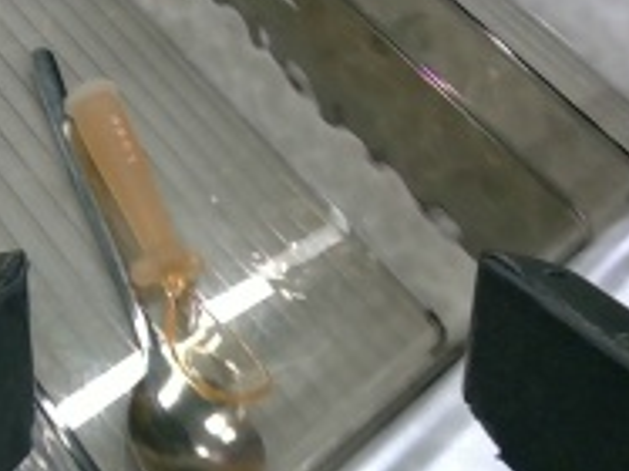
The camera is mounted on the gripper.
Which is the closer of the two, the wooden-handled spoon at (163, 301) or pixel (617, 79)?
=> The wooden-handled spoon at (163, 301).
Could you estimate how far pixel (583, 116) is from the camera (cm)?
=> 24.3 cm.
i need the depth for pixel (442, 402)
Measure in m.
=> 0.259 m.
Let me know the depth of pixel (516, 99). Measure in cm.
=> 25.4 cm.
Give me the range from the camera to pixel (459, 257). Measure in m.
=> 0.254 m.
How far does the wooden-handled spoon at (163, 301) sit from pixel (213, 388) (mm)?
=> 36 mm.
